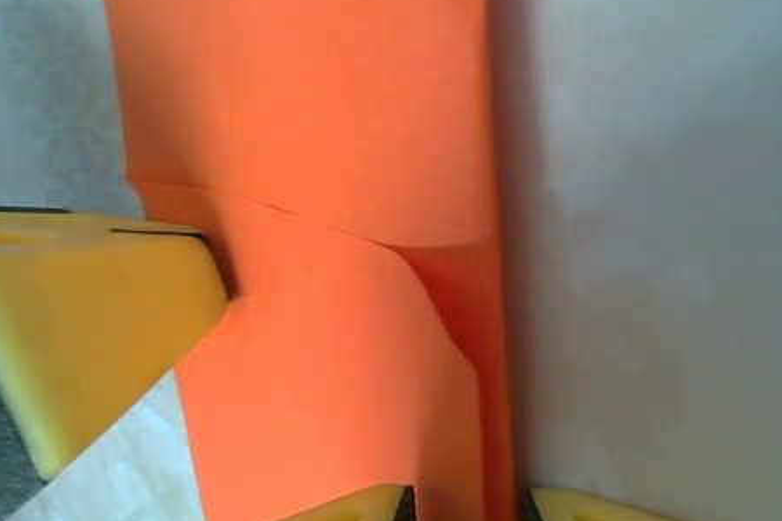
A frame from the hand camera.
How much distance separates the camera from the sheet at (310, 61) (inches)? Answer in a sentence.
That's 3.7 inches.
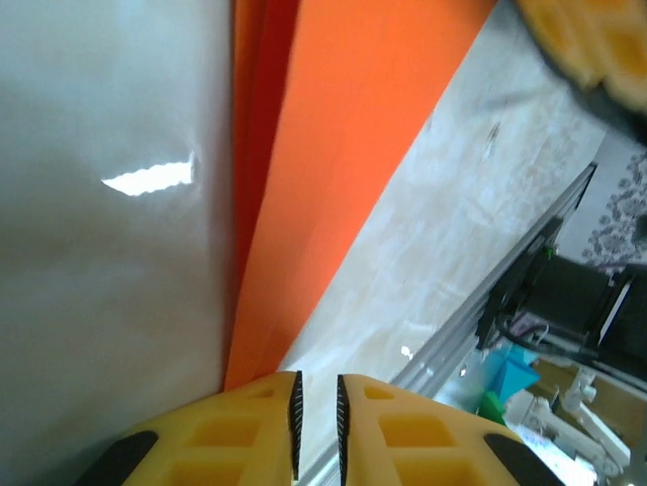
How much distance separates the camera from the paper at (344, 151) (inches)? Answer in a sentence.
That's 3.0 inches.
